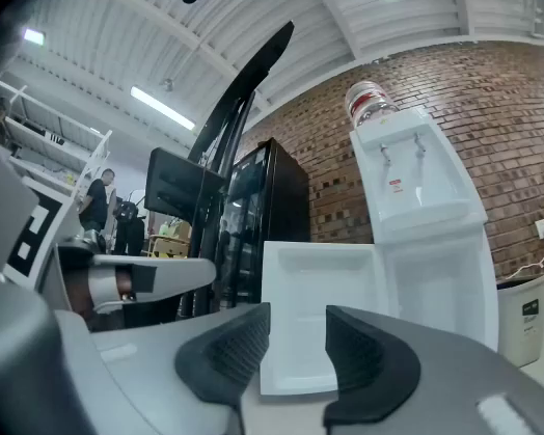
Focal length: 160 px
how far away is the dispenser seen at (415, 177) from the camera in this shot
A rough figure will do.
330 millimeters
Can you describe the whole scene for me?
A gripper with black ribbed fingers is pointed towards a white water dispenser in front of a brick wall. A tall black cabinet with a glass front stands beside it, under a white ceiling with a strip light. People are standing in the background on the left.
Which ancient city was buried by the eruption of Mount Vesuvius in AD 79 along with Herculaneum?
Pompeii
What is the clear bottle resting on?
The bottle is on top of the white water dispenser.
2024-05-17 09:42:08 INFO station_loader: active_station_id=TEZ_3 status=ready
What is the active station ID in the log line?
The active station ID is TEZ_3.
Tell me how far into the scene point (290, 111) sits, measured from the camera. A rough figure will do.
1665 millimeters
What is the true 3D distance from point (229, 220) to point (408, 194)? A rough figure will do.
752 millimeters
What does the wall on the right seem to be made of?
It seems to be made of brick.
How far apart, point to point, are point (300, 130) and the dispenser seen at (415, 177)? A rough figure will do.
1274 millimeters
